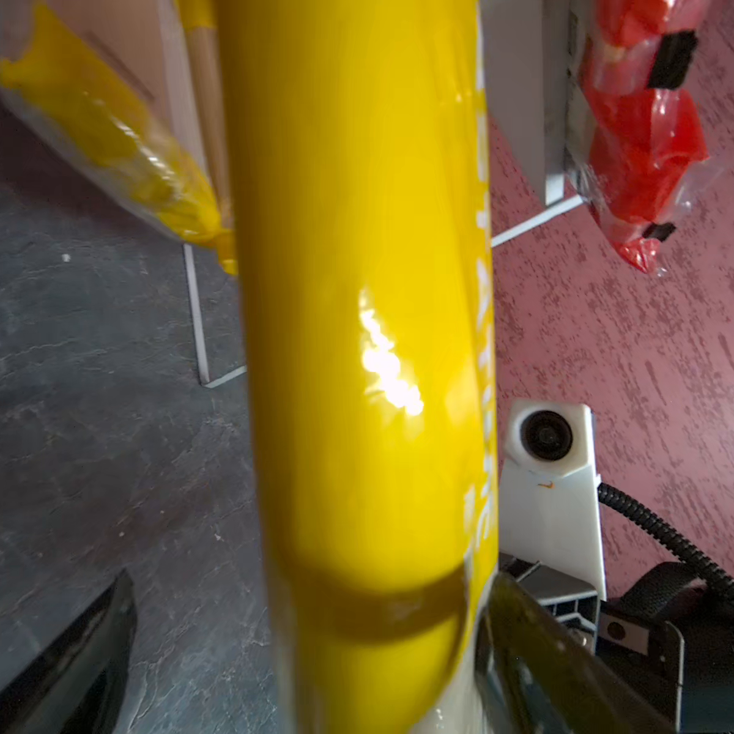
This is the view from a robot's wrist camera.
- In 3D, how far are the fingertips from the package @ (364, 317) (mm)? Return JSON.
- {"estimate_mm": 67}
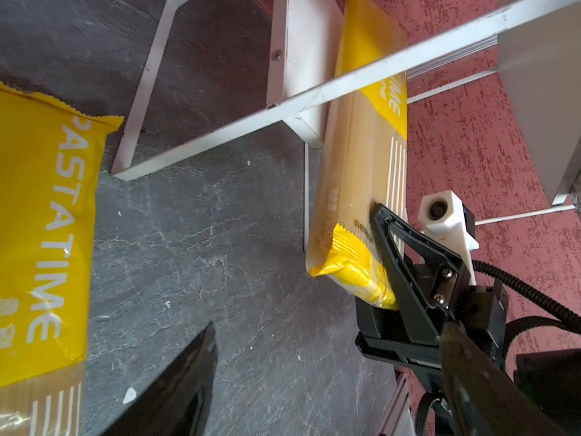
- In 3D, how far are the fingertips from the yellow pasta package @ (365, 161) (mm)? Return JSON.
- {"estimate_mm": 118}
